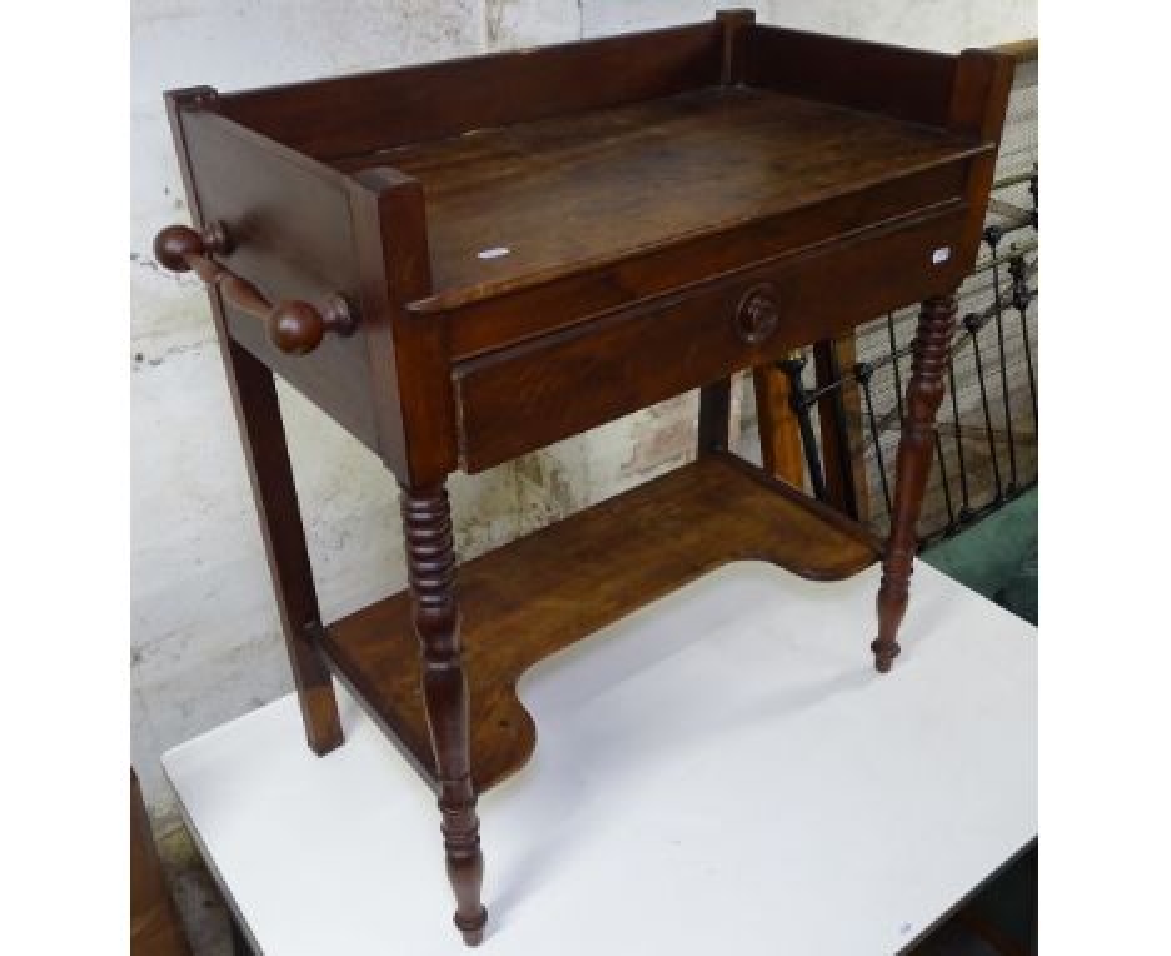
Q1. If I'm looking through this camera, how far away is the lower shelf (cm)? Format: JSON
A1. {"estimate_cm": 216}

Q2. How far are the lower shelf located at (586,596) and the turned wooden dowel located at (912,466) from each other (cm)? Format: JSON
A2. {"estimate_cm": 44}

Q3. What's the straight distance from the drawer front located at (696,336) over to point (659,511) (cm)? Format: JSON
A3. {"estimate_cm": 67}

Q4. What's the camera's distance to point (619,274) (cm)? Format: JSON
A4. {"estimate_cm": 162}

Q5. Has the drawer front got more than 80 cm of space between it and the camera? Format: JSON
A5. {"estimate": true}

